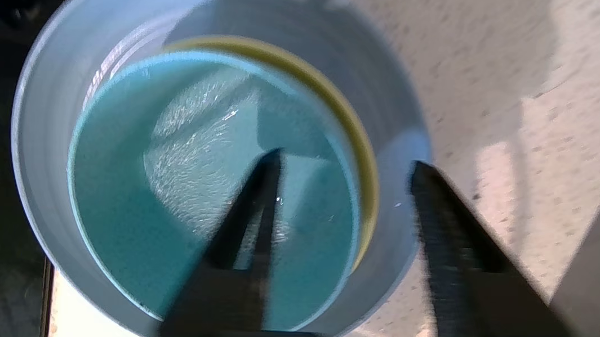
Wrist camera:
please estimate depth for the teal bowl near (176, 196)
18.9 cm, roughly.
Estimate depth: the grey-blue plate near (51, 112).
17.2 cm from the camera.
Depth reading at the spot at pixel (23, 16)?
The camera is 17.9 cm from the spot at pixel (23, 16).
